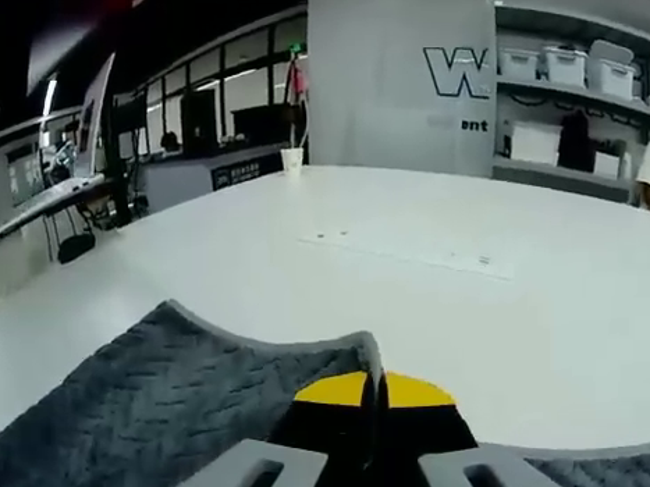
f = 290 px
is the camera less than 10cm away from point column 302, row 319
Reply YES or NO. NO.
